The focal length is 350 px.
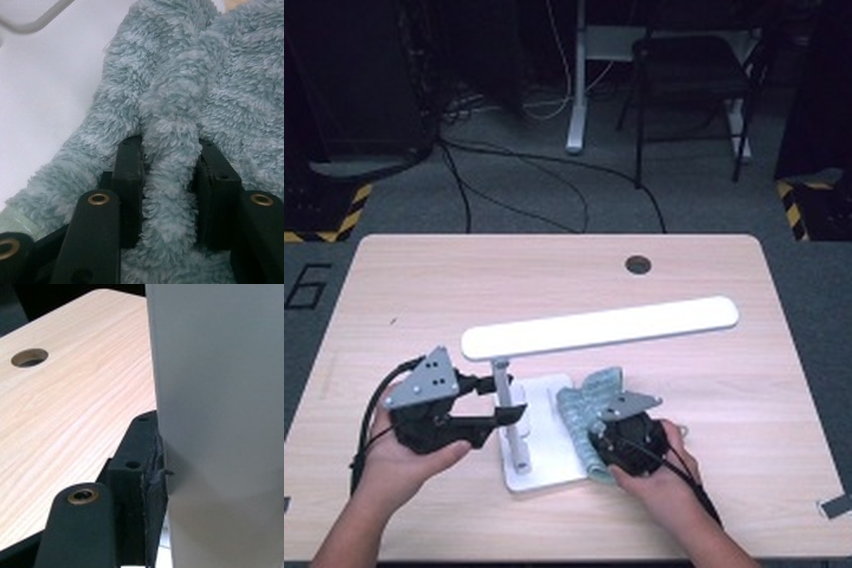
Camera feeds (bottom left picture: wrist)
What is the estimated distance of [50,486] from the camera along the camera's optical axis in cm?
34.3

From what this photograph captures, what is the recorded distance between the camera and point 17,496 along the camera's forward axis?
1.115ft

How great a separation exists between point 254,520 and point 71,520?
5.5 centimetres

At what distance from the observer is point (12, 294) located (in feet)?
7.424

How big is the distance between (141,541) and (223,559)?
54 mm

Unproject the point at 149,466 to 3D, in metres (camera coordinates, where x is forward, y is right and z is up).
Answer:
(0.080, 0.002, -0.009)

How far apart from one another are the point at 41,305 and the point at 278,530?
5.377 ft

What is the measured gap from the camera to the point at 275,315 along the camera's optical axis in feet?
0.205

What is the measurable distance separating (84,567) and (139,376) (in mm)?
411

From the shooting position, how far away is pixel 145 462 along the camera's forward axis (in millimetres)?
78

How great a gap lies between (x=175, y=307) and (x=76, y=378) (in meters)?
0.414

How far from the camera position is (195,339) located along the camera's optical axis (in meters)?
0.070

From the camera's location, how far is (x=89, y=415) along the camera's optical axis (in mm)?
412

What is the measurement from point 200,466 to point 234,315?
4.0 centimetres

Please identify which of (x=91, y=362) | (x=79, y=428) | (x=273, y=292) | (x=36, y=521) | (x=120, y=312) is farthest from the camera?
(x=120, y=312)

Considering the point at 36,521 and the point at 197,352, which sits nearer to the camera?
the point at 197,352

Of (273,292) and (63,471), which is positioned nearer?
(273,292)

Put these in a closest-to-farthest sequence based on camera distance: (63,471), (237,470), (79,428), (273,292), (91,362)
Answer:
(273,292)
(237,470)
(63,471)
(79,428)
(91,362)

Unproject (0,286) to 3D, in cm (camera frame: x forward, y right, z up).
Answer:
(238.6, -87.8, 88.6)

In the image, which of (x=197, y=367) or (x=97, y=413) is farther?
(x=97, y=413)

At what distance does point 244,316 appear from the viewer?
0.064 meters

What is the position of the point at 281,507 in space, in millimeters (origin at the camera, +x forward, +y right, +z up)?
(91, 38, -22)

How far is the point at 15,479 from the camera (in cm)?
35.4
